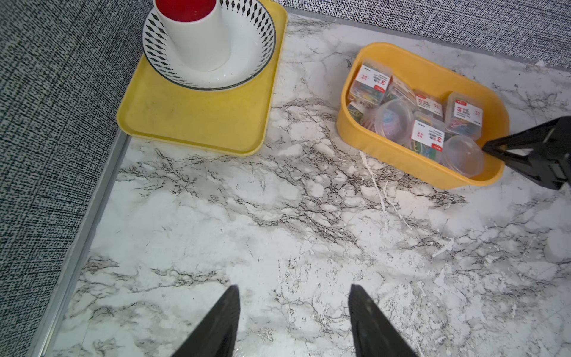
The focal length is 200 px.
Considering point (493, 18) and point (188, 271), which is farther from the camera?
point (493, 18)

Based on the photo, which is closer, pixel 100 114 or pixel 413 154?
pixel 413 154

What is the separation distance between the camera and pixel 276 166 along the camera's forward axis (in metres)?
0.307

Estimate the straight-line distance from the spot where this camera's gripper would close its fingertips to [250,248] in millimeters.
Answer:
190

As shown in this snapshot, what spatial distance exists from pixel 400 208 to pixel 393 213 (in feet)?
0.049

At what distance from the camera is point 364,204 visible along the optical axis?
30.6cm

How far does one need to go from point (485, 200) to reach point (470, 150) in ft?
0.326

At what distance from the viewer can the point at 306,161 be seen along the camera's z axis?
1.030ft

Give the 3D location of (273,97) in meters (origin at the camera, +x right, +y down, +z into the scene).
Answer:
(-0.031, -0.133, 0.338)

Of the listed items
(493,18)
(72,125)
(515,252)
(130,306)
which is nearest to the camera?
(130,306)

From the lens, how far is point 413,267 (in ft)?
0.946

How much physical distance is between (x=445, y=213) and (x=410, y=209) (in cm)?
5.7

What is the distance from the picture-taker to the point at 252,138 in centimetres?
31.2

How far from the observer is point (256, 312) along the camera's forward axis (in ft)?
0.837

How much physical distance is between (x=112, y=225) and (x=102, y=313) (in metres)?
0.097

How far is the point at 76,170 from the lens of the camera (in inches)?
11.45

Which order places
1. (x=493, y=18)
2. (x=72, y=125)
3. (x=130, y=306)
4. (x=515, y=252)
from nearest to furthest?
(x=130, y=306) < (x=72, y=125) < (x=515, y=252) < (x=493, y=18)

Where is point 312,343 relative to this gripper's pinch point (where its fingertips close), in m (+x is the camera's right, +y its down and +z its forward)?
(0.026, 0.141, 0.157)

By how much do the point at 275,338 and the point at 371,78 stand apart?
14.45 inches

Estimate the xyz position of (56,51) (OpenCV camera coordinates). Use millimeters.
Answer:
(-293, -152, 248)

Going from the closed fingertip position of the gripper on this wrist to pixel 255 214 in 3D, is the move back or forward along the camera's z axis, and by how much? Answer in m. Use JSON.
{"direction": "forward", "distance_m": 0.190}

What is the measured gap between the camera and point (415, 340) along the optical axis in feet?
0.868

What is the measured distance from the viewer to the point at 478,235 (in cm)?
31.1

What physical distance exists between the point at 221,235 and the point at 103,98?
28.3cm

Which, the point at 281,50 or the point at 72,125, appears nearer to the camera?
the point at 72,125

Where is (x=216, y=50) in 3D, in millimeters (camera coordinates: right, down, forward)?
(-113, -186, 300)

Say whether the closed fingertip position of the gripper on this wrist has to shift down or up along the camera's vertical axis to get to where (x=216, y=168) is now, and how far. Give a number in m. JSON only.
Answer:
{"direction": "up", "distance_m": 0.068}
